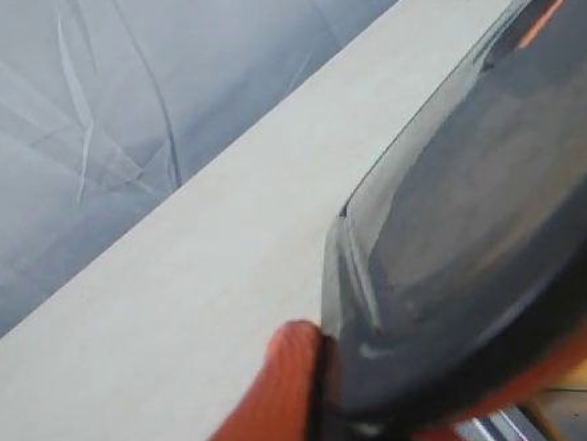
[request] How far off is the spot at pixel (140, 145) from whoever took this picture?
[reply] The distance from the camera to the spot at pixel (140, 145) comes out to 65.8 cm.
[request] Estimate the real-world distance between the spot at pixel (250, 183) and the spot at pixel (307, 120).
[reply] The direct distance between the spot at pixel (250, 183) and the spot at pixel (307, 120) works out to 8.1 cm.
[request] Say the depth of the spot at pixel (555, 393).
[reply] Along the camera's viewing axis, the spot at pixel (555, 393) is 35.3 cm out.
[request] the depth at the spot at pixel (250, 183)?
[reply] The spot at pixel (250, 183) lies at roughly 58.6 cm from the camera.
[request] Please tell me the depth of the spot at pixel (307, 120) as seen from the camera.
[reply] The distance from the camera to the spot at pixel (307, 120) comes out to 60.4 cm.
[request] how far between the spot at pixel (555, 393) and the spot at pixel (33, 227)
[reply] The straight-line distance between the spot at pixel (555, 393) and the spot at pixel (33, 227) is 50.5 cm.
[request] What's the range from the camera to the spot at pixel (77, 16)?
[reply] The image puts the spot at pixel (77, 16) at a depth of 56.6 cm.
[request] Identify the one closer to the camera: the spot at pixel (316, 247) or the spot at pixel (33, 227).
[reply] Comparing the spot at pixel (316, 247) with the spot at pixel (33, 227), the nearer to the camera is the spot at pixel (316, 247).
